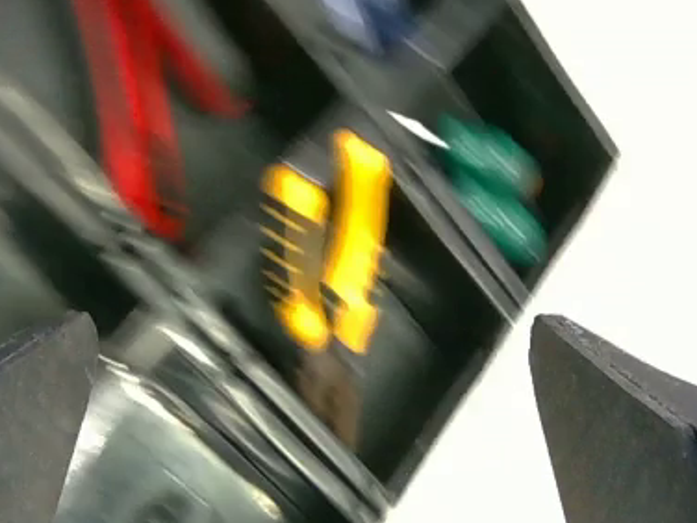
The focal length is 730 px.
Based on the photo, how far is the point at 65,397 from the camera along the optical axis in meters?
0.13

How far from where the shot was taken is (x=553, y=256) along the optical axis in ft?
1.39

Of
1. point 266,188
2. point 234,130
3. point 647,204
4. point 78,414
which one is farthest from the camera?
point 647,204

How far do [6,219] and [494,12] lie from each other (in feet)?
0.84

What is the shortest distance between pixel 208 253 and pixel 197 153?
0.313 feet

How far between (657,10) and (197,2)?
0.41 meters

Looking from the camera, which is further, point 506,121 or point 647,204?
point 647,204

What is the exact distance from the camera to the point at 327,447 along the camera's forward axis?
0.30 metres

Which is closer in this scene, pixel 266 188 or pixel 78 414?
pixel 78 414

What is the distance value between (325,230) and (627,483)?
216 mm

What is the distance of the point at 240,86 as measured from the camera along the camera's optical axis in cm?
33.1

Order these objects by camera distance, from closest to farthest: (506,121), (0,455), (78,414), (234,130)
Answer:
(0,455) → (78,414) → (234,130) → (506,121)

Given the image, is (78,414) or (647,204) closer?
(78,414)

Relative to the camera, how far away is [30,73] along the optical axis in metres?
0.31

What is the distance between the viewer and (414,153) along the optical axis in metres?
0.33

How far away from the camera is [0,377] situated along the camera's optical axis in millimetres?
108

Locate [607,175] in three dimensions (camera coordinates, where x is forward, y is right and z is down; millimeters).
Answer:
(418, 149, -50)

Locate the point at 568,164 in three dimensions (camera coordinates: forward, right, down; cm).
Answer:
(42.8, 12.9, -5.8)

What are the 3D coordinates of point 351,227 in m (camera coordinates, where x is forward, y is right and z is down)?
(0.311, 0.001, -0.015)

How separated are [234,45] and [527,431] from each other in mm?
302

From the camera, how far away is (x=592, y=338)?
0.12 meters

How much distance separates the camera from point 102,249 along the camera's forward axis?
0.25m

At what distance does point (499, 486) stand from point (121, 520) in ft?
0.77
